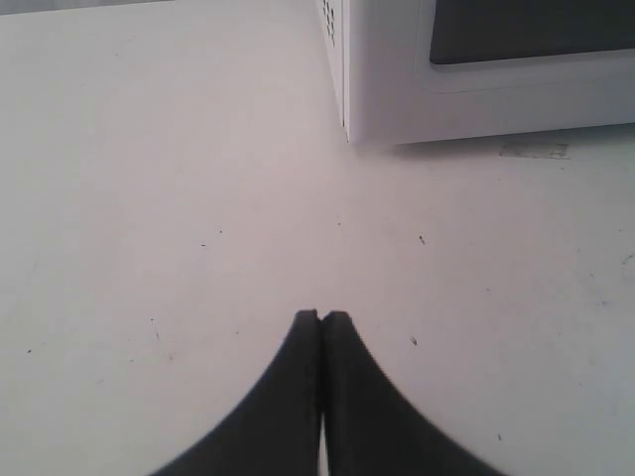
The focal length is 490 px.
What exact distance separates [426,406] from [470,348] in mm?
42

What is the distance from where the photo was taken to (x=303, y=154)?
1.280ft

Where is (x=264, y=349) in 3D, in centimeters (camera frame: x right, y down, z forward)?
(-2.7, 7.0, 25.7)

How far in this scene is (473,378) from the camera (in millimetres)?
241

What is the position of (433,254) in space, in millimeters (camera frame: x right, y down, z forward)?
(73, 24, 305)

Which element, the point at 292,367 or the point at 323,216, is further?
the point at 323,216

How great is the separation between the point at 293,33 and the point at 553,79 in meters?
0.32

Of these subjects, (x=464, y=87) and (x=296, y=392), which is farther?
(x=464, y=87)

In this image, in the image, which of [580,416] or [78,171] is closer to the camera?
[580,416]

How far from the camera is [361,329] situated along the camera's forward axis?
264 mm

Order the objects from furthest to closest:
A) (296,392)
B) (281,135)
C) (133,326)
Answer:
(281,135) → (133,326) → (296,392)

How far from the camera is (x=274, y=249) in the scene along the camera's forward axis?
1.024ft

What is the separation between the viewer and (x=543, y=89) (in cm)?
34.5

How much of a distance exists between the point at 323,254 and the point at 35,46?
467 mm

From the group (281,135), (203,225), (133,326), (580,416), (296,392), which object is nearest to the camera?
(296,392)

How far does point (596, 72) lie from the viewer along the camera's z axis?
34.2 centimetres

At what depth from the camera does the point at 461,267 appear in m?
0.30

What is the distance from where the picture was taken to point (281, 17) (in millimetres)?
604

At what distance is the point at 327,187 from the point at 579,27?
199 mm

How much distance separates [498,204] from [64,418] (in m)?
0.28

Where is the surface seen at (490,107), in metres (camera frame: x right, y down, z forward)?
(0.124, -0.077, 0.349)

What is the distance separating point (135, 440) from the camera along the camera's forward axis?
8.81 inches

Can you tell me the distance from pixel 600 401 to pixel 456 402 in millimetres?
66
